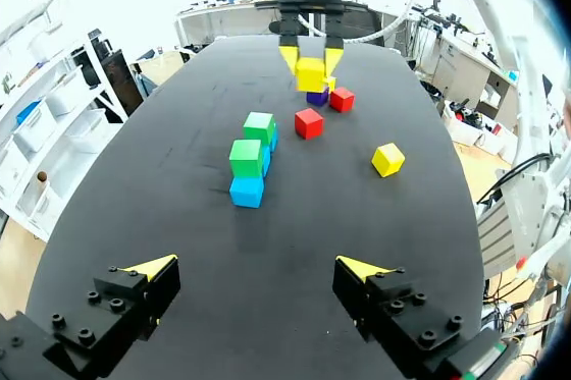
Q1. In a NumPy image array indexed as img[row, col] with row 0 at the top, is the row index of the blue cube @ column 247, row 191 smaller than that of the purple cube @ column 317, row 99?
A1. no

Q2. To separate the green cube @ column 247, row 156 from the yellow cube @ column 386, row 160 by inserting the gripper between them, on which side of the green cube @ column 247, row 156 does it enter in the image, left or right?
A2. right

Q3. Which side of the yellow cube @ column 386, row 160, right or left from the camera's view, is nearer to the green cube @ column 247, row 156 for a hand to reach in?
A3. left

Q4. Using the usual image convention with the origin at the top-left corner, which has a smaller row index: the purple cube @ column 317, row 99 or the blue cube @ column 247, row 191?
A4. the purple cube

